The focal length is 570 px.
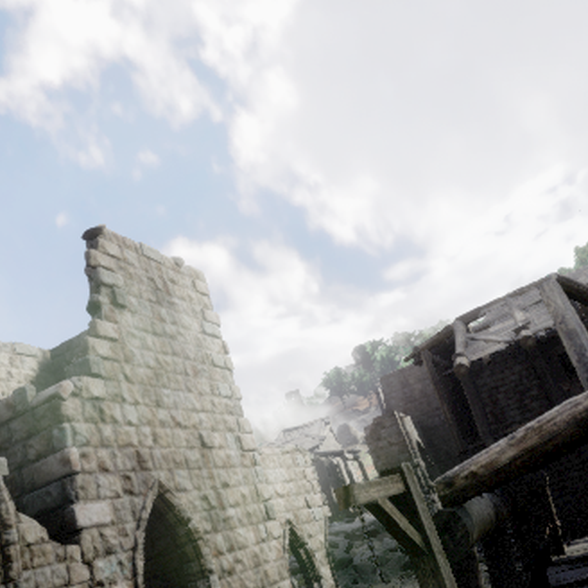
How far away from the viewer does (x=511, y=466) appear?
722 cm

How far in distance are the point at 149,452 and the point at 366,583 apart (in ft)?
45.4

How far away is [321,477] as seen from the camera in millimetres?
46915

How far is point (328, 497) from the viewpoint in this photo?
152ft

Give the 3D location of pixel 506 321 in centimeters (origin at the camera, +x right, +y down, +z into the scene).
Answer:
(874, 123, 2449)

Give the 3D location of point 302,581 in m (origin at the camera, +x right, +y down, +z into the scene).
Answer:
(0.25, 11.02, 21.63)

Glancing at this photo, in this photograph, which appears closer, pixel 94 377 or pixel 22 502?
pixel 22 502

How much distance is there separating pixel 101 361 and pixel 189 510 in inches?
127

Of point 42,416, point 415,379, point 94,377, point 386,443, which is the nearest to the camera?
point 42,416

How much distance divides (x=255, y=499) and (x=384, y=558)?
11306 mm

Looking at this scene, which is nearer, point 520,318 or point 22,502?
point 22,502

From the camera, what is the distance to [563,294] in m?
12.9

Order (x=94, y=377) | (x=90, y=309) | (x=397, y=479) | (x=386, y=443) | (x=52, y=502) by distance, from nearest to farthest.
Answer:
1. (x=397, y=479)
2. (x=52, y=502)
3. (x=94, y=377)
4. (x=90, y=309)
5. (x=386, y=443)

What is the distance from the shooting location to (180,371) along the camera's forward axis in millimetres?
12352

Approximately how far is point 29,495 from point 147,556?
6.34 meters

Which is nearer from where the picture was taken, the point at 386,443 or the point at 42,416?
the point at 42,416

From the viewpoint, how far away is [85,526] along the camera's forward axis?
26.7ft

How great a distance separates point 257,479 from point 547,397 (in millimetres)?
12700

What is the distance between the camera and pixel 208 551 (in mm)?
10349

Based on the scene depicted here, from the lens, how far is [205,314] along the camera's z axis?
47.6ft

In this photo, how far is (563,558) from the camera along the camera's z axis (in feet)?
49.6

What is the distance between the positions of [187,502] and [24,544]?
3754 millimetres

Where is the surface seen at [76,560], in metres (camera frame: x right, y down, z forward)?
(-3.08, 3.76, 7.77)
